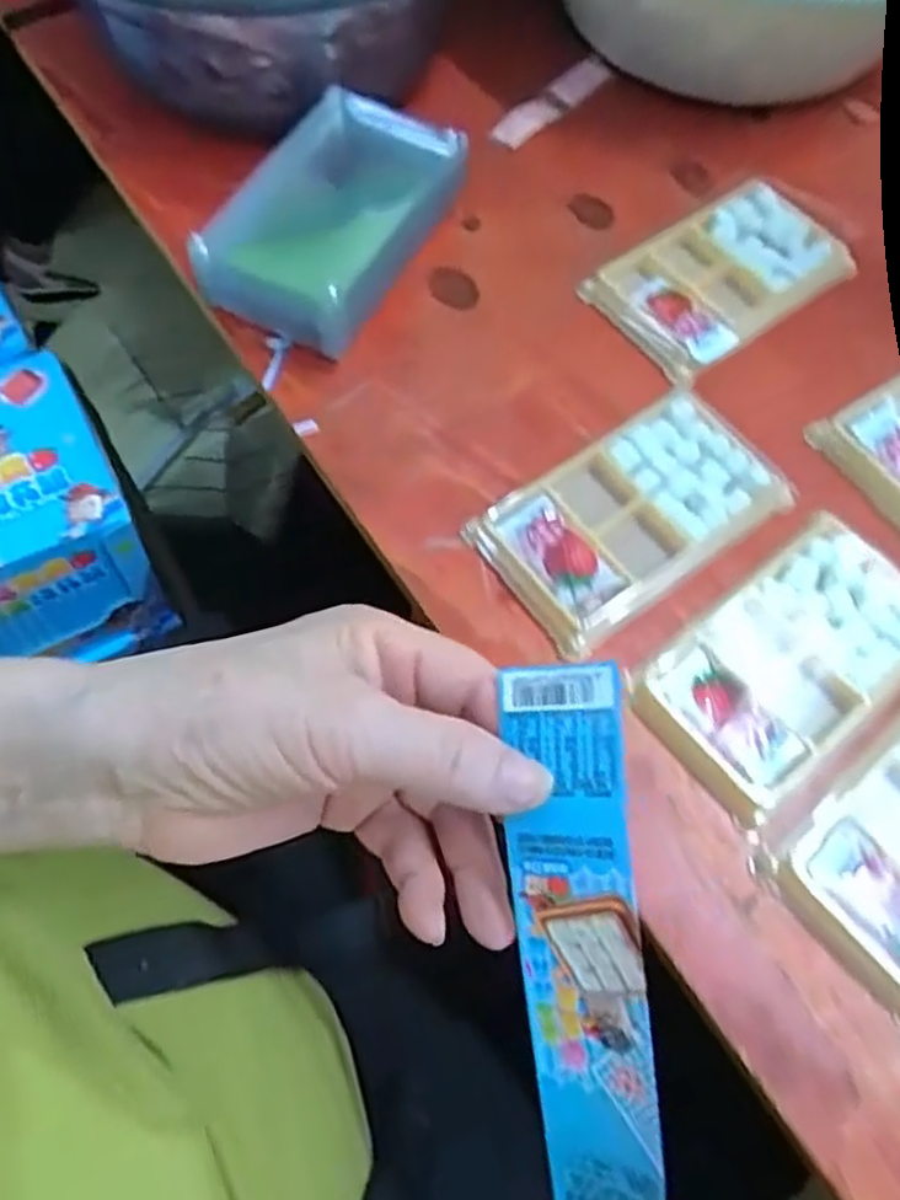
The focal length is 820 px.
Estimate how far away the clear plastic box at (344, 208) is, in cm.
42.8
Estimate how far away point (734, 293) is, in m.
0.43
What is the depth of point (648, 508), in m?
0.37
